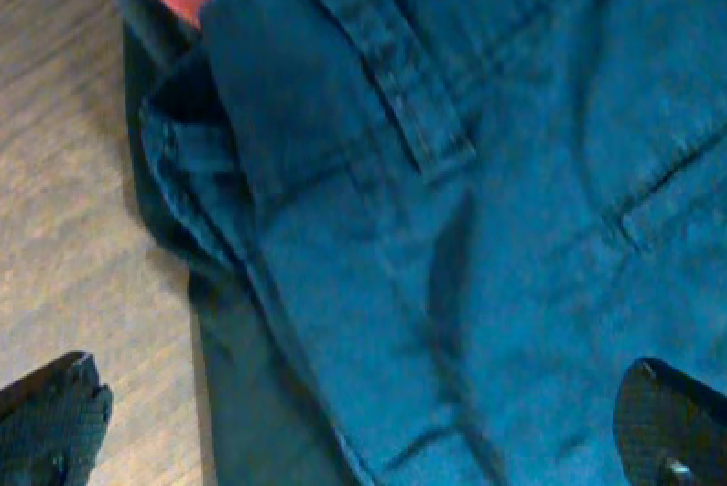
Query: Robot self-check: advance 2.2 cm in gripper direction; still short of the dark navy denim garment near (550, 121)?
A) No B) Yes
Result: B) Yes
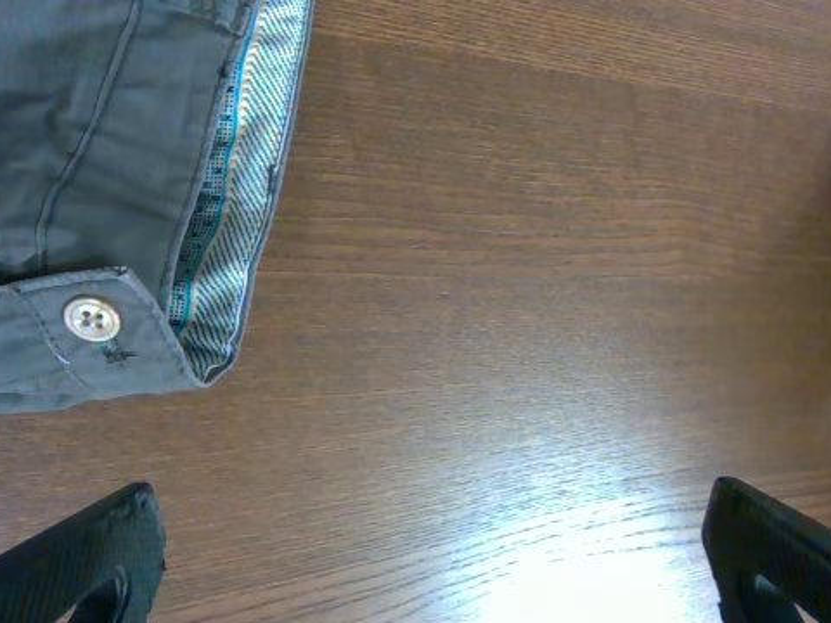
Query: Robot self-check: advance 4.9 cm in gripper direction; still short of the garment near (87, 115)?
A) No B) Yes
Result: B) Yes
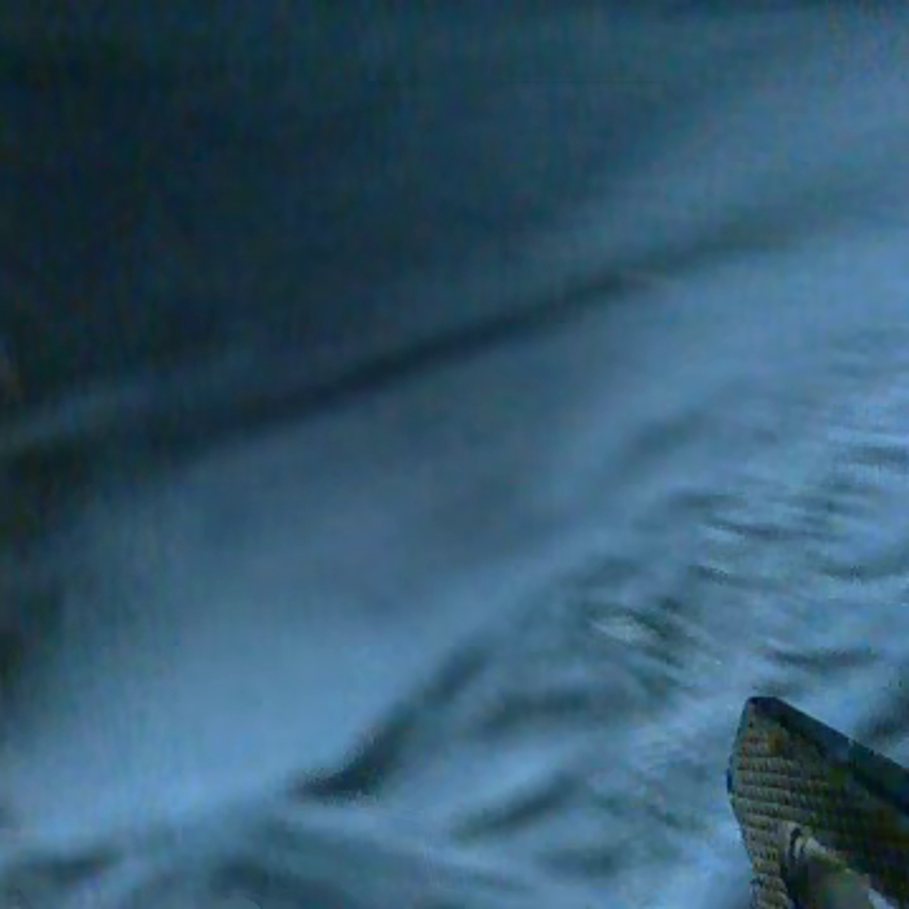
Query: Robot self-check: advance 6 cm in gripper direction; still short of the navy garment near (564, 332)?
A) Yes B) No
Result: B) No
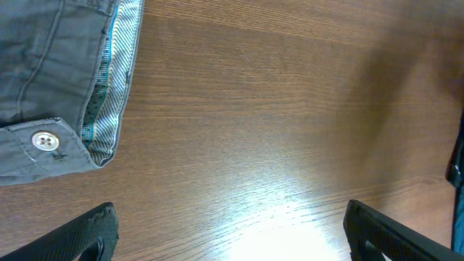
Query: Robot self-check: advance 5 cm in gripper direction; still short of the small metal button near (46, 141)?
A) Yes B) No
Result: A) Yes
